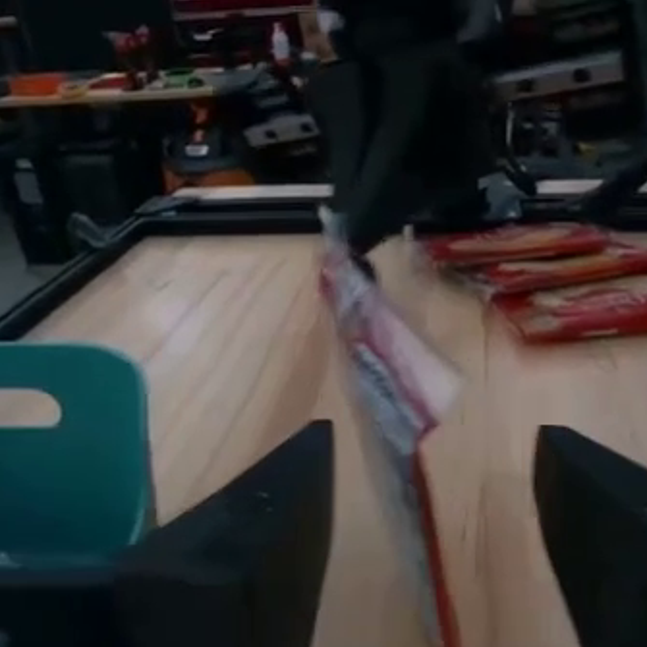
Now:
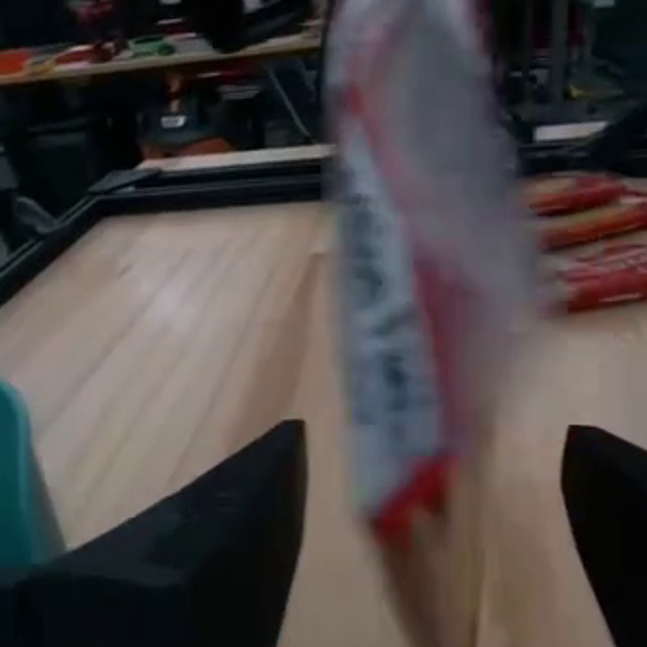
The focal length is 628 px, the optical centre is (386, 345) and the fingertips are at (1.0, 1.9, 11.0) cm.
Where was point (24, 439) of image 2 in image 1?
[142, 399]
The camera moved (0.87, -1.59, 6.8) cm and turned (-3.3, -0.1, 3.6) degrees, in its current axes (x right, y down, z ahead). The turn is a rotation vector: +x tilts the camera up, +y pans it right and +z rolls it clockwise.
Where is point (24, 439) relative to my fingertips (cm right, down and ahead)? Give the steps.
In image 1: (142, 399)
Lens distortion: small
With the camera's turn undone = (142, 399) rotated by (3.3, 0.1, -3.6) degrees = (147, 378)
Disparity in x = 147 - 24 = 123 px
Pixels from centre = 147 - 386 = -239 px
Depth = (focal length × move right - pixels from centre × move ahead) / disparity = (628 × 0.87 - (-239) × 6.8) / 123 = (546.36 - (-1625.2)) / 123 = 2171.56 / 123 = 17.7 cm
Right of the camera = (x - centre x) × depth / focal length = (24 - 386) × 17.7 / 628 = -10.2 cm
Down from the camera = (y - centre y) × depth / focal length = (439 - 345) × 17.7 / 628 = 2.6 cm
From the fingertips = (right, down, depth) - fingertips = (-10.2, 2.6, 17.7) - (1.0, 1.9, 11.0) = (-11.2, 0.7, 6.7) cm
Would the fingertips close on that exact spot? no
